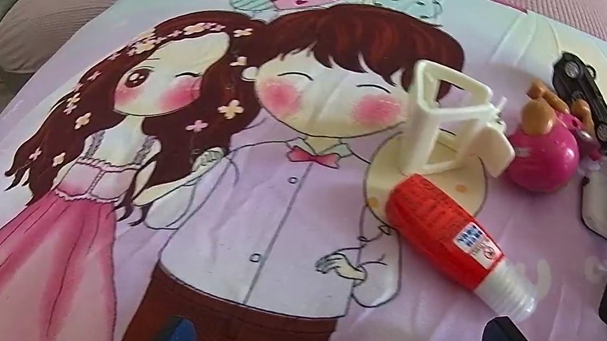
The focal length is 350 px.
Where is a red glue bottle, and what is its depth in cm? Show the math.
Location: (428, 218)
Edge pixels: (443, 272), (483, 228)
Apparent size = sqrt((483 - 443)^2 + (272 - 228)^2) = 59 px
Physical size: about 2.3 cm
Distance from the camera = focal length * physical size / apparent size = 350 * 2.3 / 59 = 13.6 cm
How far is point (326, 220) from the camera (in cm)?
15.3
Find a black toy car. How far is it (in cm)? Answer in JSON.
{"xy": [574, 79], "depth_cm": 16.9}
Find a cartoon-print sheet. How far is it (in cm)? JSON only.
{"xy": [200, 159], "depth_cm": 17.0}
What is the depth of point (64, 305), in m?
0.125
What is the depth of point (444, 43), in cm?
21.7
